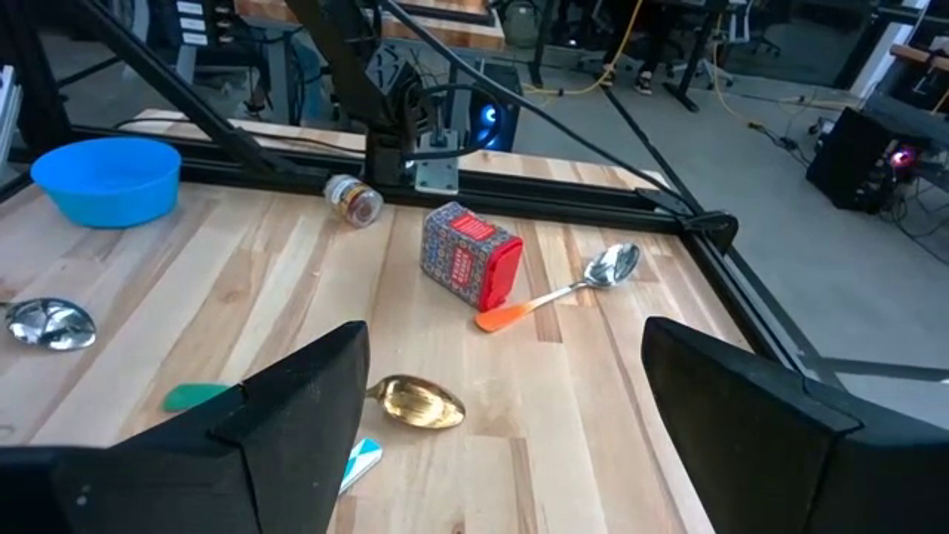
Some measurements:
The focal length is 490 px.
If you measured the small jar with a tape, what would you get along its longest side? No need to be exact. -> Approx. 64 mm
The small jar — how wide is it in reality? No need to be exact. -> Approx. 40 mm
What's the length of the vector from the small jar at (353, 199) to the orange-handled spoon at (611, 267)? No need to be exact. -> Approx. 273 mm
